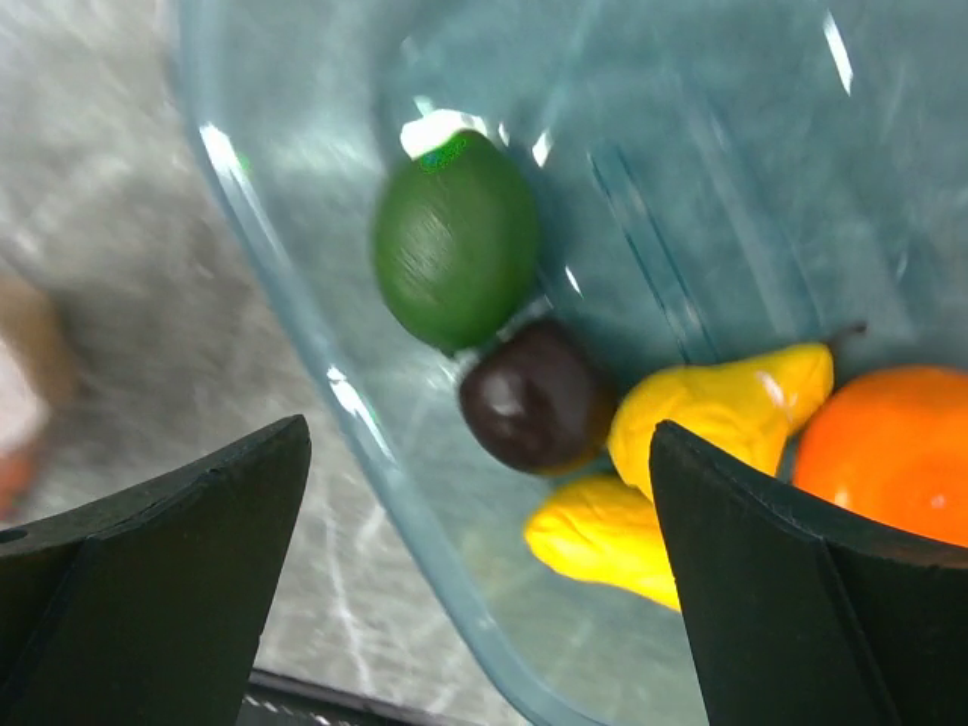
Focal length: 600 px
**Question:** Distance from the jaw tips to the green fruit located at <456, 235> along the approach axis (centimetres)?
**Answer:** I'd say 9.3 cm.

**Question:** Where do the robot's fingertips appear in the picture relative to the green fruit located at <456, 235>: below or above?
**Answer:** In the picture, the robot's fingertips are below the green fruit located at <456, 235>.

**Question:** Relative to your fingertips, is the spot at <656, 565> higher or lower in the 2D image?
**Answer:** The spot at <656, 565> is lower in the 2D image.

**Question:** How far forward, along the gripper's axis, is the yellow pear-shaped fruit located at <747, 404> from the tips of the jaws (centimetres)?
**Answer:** 4.3 cm more.

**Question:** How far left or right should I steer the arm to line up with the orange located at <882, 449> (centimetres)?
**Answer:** It's 13.8 cm to the right.

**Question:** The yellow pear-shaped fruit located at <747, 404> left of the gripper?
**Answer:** no

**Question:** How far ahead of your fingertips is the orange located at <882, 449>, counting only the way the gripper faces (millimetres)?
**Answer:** Around 26 mm forward.

